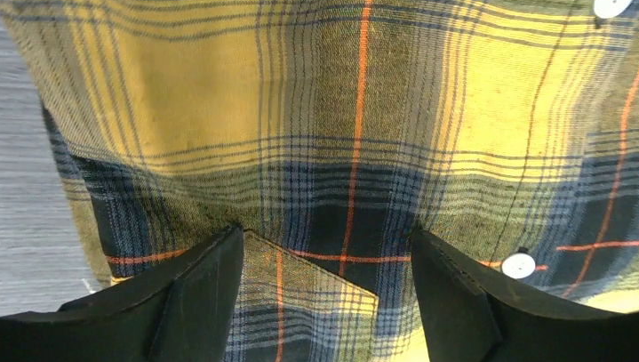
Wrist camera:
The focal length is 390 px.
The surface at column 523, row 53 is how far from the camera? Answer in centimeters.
13.1
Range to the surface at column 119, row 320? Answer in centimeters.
6.4
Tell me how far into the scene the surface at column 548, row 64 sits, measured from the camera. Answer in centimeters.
13.4
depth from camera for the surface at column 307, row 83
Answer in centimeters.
12.9
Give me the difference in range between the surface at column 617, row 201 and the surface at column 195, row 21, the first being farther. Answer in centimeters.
3.7
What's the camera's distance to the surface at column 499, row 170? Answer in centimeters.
14.7
